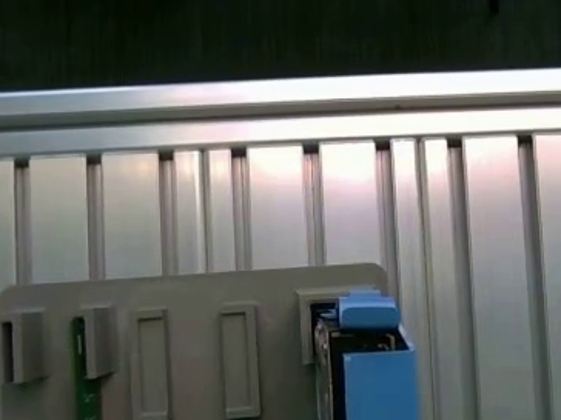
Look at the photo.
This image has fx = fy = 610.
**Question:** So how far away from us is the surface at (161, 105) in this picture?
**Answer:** 345 millimeters

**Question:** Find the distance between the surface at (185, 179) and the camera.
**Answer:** 340 millimeters

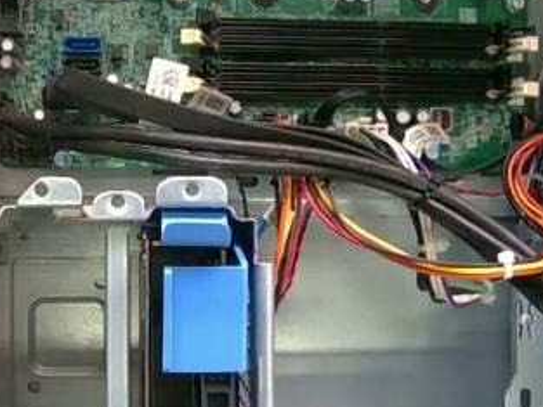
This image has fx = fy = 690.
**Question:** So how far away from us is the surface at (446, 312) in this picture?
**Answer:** 345 millimeters

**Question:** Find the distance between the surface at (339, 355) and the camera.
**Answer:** 334 millimeters

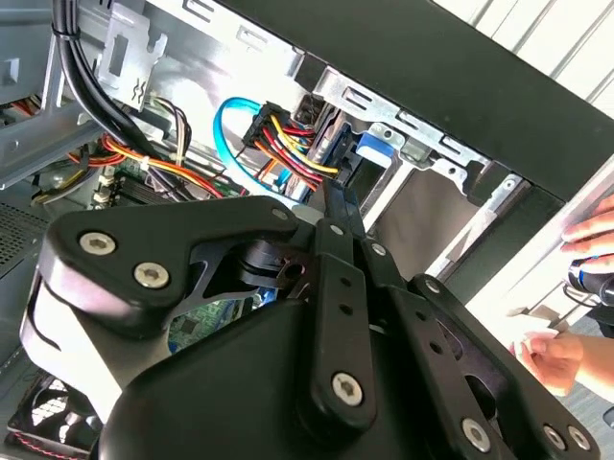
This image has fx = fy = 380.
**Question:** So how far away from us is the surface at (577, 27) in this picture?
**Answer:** 286 millimeters

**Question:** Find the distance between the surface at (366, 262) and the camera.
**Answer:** 120 millimeters

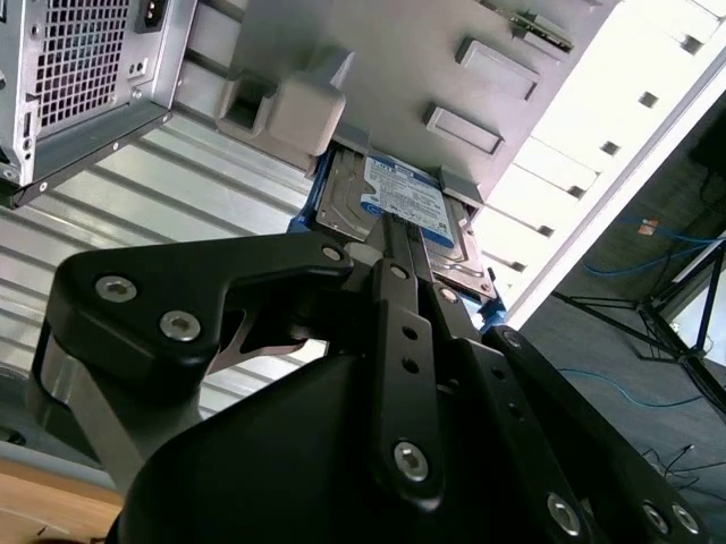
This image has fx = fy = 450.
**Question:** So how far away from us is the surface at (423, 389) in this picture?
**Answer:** 79 millimeters

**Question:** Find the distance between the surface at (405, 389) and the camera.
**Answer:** 77 millimeters

